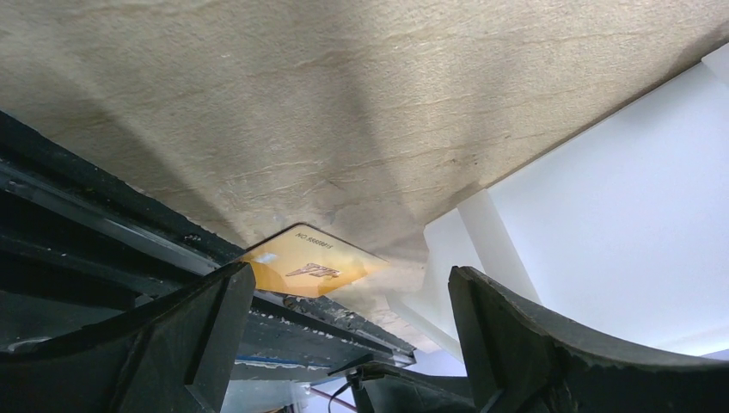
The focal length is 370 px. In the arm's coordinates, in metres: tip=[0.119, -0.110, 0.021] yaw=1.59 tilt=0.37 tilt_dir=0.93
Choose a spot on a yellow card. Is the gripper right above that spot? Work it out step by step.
Yellow card: at (304, 262)
Going straight down, the gripper lands at: (339, 229)
Error right in the picture ~ -0.019 m
Error up in the picture ~ -0.027 m
Picture right, in the arm's axes = (cos(yaw), sin(yaw)) = (cos(1.59), sin(1.59)) = (-0.019, 1.000)
Picture up, in the arm's axes = (-sin(yaw), cos(yaw)) = (-1.000, -0.019)
Move = error right * picture right + error up * picture up = -0.019 * (-0.019, 1.000) + (-0.027) * (-1.000, -0.019) = (0.027, -0.018) m
Goal = tip + move = (0.119, -0.110) + (0.027, -0.018) = (0.146, -0.128) m
Distance to move = sqrt(0.027**2 + (-0.018)**2) = 0.032 m
Lined up (within 0.02 m)? 0.032 >= 0.02, so no
